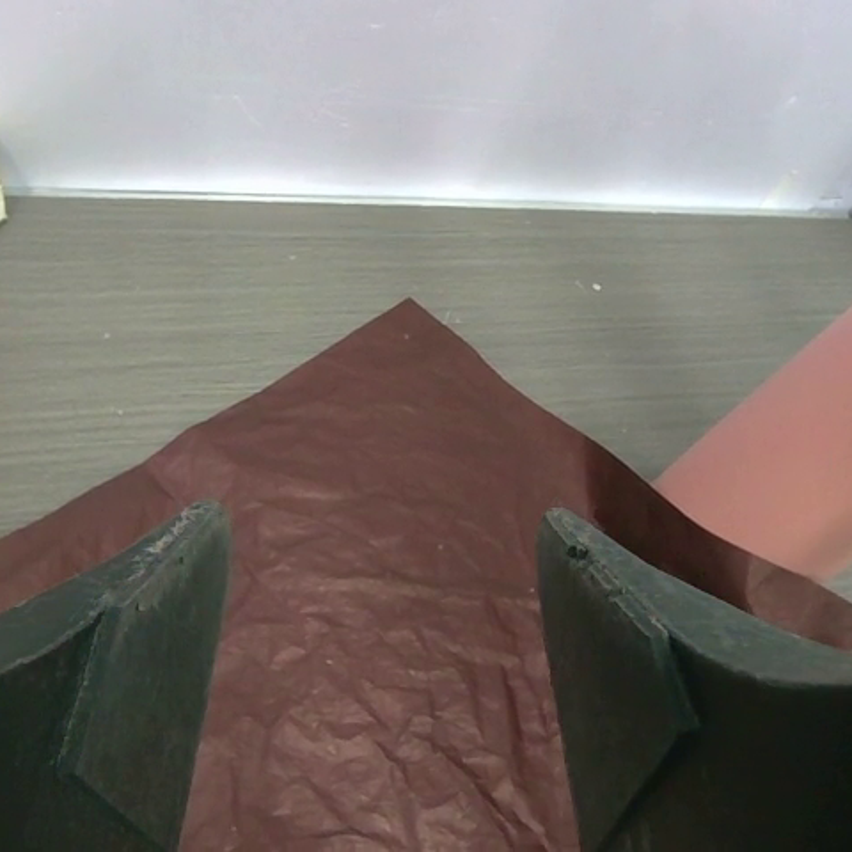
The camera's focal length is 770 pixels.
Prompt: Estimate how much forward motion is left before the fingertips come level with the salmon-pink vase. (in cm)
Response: Close to 15.4 cm.

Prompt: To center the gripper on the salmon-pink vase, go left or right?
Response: Looks like right.

